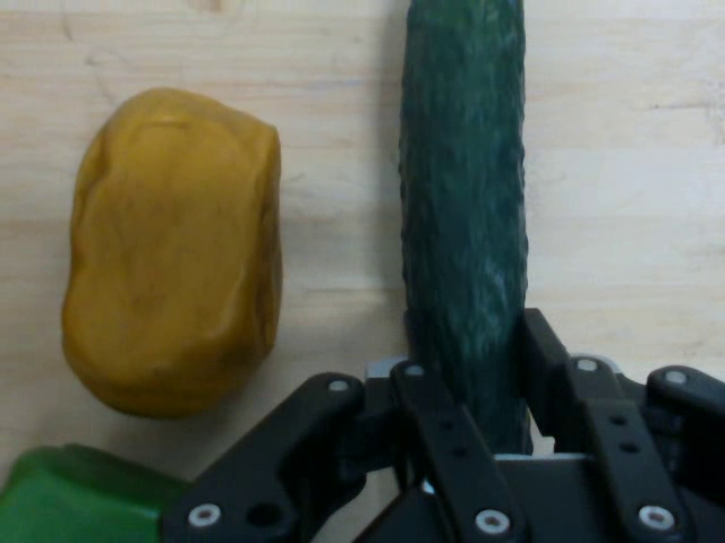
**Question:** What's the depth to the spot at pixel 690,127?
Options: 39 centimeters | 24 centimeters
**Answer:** 24 centimeters

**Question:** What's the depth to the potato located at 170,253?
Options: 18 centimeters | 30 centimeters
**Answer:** 18 centimeters

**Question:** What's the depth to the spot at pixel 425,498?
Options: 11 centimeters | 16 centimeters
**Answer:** 11 centimeters

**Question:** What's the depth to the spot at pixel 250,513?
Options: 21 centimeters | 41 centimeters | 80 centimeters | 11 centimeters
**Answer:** 11 centimeters

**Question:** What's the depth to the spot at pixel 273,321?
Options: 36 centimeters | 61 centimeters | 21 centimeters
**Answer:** 21 centimeters

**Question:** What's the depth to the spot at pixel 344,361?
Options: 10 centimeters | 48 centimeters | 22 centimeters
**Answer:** 22 centimeters

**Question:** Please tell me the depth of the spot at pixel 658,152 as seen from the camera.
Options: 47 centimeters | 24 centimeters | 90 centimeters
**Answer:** 24 centimeters

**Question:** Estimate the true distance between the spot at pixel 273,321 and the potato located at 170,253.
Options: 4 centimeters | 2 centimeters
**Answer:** 4 centimeters

